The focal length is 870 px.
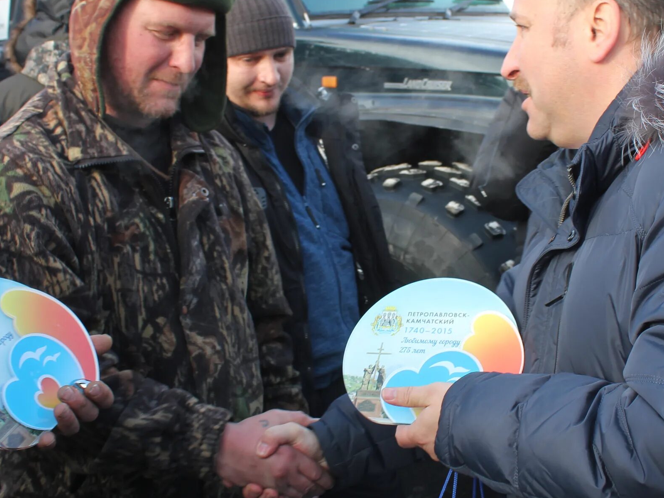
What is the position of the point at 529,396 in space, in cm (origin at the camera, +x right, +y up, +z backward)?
(31, -23, -134)

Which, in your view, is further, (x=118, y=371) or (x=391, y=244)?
(x=391, y=244)

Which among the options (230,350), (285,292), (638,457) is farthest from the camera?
(285,292)

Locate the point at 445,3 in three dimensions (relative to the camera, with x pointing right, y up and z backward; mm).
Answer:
(633, 1374, -4797)

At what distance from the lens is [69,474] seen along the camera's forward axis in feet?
6.43

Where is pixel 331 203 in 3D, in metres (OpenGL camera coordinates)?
(0.00, 0.16, -3.15)

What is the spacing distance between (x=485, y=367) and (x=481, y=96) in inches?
92.6

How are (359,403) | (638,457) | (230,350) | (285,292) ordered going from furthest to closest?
(285,292) > (230,350) > (359,403) > (638,457)

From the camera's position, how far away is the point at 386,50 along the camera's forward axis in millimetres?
4049

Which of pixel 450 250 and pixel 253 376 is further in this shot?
pixel 450 250

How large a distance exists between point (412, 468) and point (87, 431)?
1.91 m

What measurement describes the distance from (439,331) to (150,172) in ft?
2.64

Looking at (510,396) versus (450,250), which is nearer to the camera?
(510,396)

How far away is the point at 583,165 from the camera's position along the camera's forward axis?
4.67 feet

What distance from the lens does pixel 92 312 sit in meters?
1.93

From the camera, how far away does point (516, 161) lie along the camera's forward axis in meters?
3.03

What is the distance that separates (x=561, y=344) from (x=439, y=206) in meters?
2.08

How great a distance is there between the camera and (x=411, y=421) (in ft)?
5.30

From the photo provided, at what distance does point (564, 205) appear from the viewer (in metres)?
1.55

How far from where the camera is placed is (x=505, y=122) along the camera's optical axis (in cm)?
303

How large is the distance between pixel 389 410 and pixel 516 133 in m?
1.64

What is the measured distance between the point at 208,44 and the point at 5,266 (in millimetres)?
981

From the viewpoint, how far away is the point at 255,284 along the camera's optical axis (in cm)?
247
